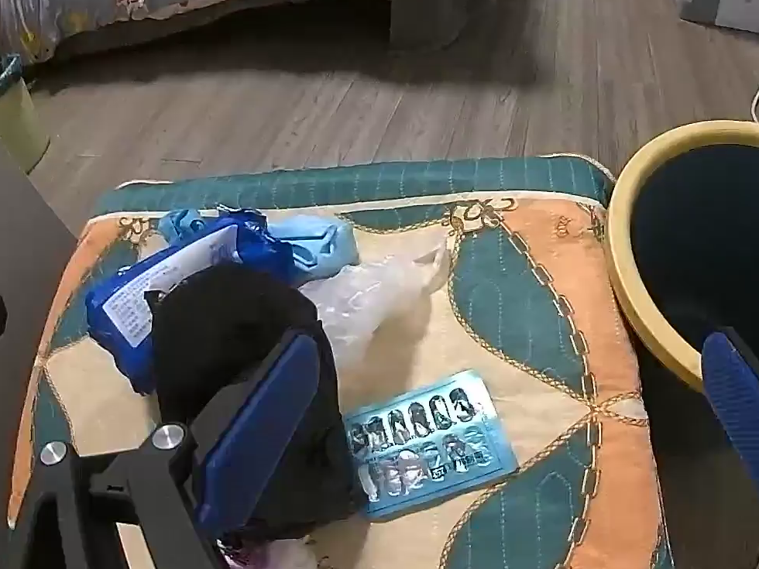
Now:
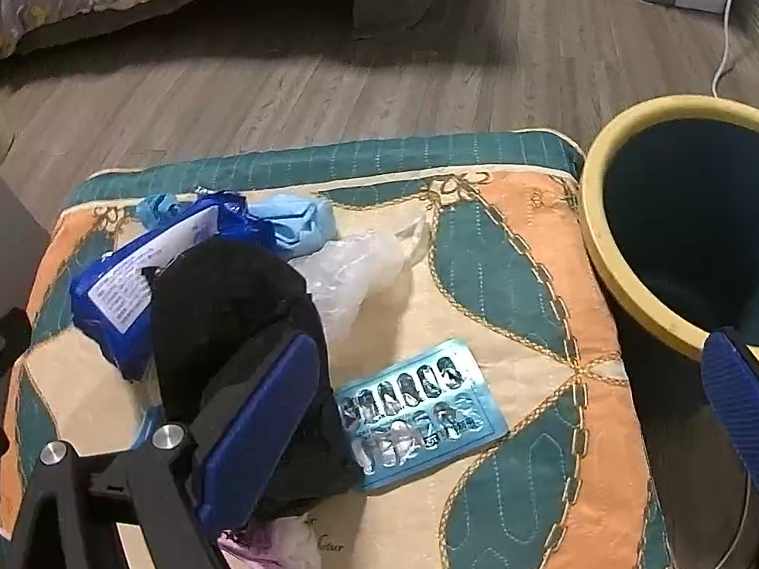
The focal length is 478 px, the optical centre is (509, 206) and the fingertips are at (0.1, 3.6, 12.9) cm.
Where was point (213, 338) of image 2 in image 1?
[219, 361]
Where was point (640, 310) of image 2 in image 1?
[660, 345]
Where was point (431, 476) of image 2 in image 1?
[435, 508]
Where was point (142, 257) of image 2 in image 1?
[157, 273]
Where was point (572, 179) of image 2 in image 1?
[600, 208]
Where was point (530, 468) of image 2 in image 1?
[538, 506]
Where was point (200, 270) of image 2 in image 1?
[208, 293]
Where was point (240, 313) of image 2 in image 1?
[246, 338]
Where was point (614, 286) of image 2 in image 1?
[635, 320]
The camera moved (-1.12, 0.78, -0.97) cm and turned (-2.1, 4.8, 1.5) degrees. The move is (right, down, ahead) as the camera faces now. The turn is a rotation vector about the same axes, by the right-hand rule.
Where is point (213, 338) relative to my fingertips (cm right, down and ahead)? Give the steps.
Same point in image 1: (219, 361)
Lens distortion: too large to triangulate
Depth ≈ 16.8 cm
Right of the camera ≈ -12.5 cm
Down from the camera ≈ 5.6 cm
From the fingertips = (right, down, depth) − fingertips = (-12.5, 5.6, 16.8) − (0.1, 3.6, 12.9) = (-12.6, 2.0, 3.9) cm
Is that point where the fingertips would close? no
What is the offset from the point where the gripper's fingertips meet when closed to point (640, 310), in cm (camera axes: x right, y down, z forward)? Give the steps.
Same point in image 1: (660, 345)
Lens distortion: too large to triangulate
Depth ≈ 27.6 cm
Right of the camera ≈ 7.9 cm
Down from the camera ≈ 6.3 cm
From the fingertips = (right, down, depth) − fingertips = (7.9, 6.3, 27.6) − (0.1, 3.6, 12.9) = (7.8, 2.7, 14.7) cm
Is that point where the fingertips would close? no
